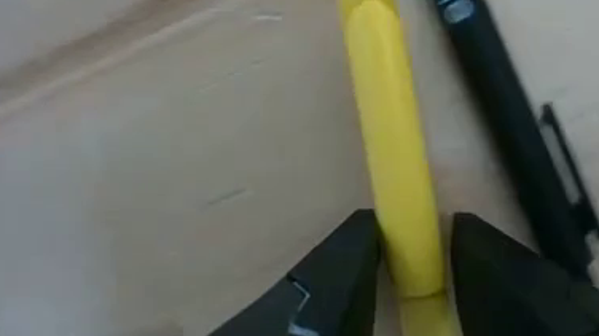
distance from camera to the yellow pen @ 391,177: 3 inches
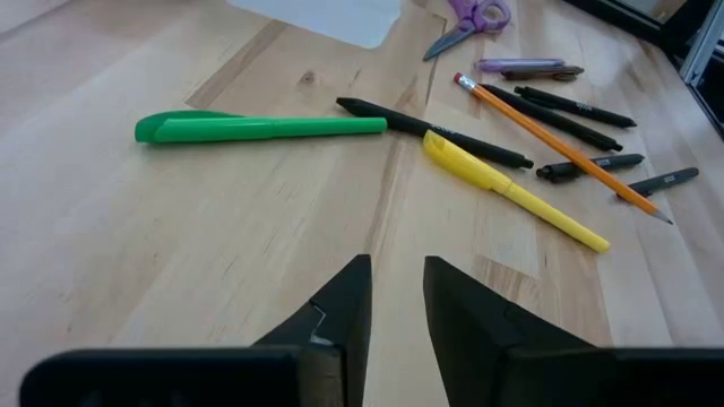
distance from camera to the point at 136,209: 6 inches
